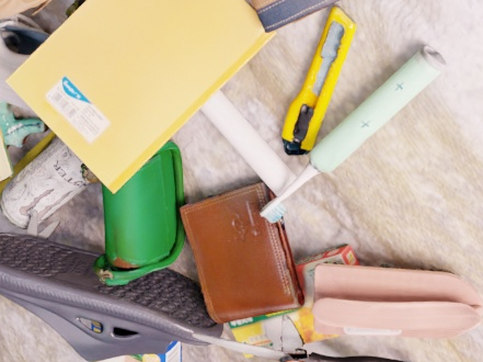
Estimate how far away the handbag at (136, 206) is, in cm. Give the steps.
Opposite edges: (166, 142), (166, 267)
Actual size ≈ 12.0 cm
Size in the image = 267 − 142 = 125 px
Focal length ≈ 1000 px
Depth = focal length × actual size ÷ size in the image = 1000 × 12.0 ÷ 125 = 96.0 cm
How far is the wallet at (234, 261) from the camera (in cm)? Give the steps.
Opposite edges: (225, 192), (260, 315)
Actual size ≈ 12.2 cm
Size in the image = √((260 − 225)² + (315 − 192)²) = 128 px
Depth = focal length × actual size ÷ size in the image = 1000 × 12.2 ÷ 128 = 95.3 cm
